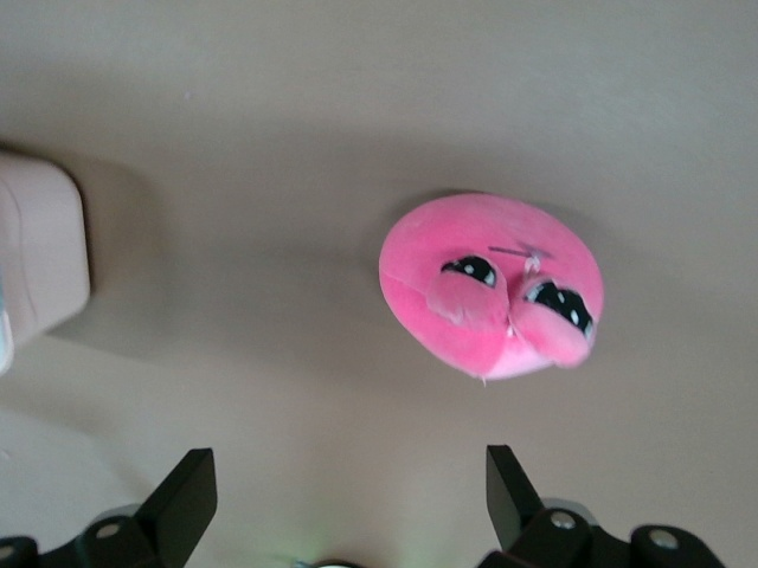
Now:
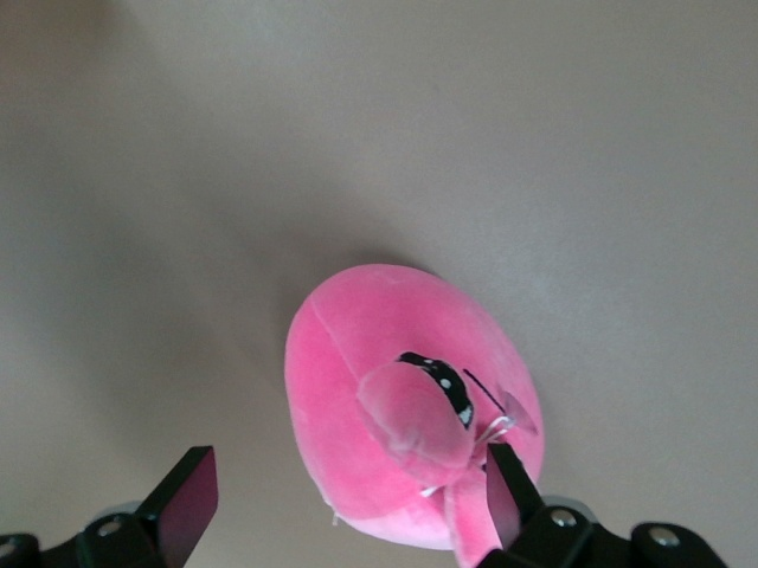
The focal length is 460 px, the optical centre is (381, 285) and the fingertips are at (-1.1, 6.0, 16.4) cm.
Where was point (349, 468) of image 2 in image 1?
[462, 347]
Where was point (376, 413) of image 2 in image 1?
[439, 310]
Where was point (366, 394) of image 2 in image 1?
[428, 303]
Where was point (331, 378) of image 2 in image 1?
[417, 305]
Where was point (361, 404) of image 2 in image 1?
[432, 310]
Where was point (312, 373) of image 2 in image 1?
[407, 309]
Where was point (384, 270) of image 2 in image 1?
[409, 219]
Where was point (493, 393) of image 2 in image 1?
[517, 249]
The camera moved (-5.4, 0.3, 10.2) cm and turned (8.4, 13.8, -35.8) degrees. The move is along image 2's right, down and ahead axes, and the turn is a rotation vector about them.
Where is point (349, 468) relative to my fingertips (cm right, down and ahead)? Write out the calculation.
In image 1: (462, 347)
Lens distortion: small
Corrected for the turn = (462, 347) rotated by (-8.4, -13.8, 35.8) degrees = (284, 416)
Parallax in x = 284 - 349 = -65 px
Pixels from centre = 284 - 381 = -97 px
Depth = (focal length * move right - pixels from centre * move ahead) / parallax = (460 * (-5.4) - (-97) * 10.2) / (-65) = (-2484 - (-989.4)) / (-65) = -1494.6 / (-65) = 23.0 cm
Right of the camera = (x - centre x) * depth / focal length = (349 - 381) * 23.0 / 460 = -1.6 cm
Down from the camera = (y - centre y) * depth / focal length = (468 - 285) * 23.0 / 460 = 9.2 cm
Offset = (right, down, depth) - fingertips = (-1.6, 9.2, 23.0) - (-1.1, 6.0, 16.4) = (-0.5, 3.2, 6.6) cm
Is that point where the fingertips would close? no
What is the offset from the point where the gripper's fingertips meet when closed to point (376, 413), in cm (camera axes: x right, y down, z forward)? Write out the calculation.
In image 1: (439, 310)
Lens distortion: small
Corrected for the turn = (439, 310) rotated by (-8.4, -13.8, 35.8) degrees = (287, 371)
Parallax in x = 287 - 376 = -89 px
Pixels from centre = 287 - 381 = -94 px
Depth = (focal length * move right - pixels from centre * move ahead) / parallax = (460 * (-5.4) - (-94) * 10.2) / (-89) = (-2484 - (-958.8)) / (-89) = -1525.2 / (-89) = 17.1 cm
Right of the camera = (x - centre x) * depth / focal length = (376 - 381) * 17.1 / 460 = -0.2 cm
Down from the camera = (y - centre y) * depth / focal length = (413 - 285) * 17.1 / 460 = 4.8 cm
Offset = (right, down, depth) - fingertips = (-0.2, 4.8, 17.1) - (-1.1, 6.0, 16.4) = (0.9, -1.2, 0.7) cm
Is that point where the fingertips would close? maybe
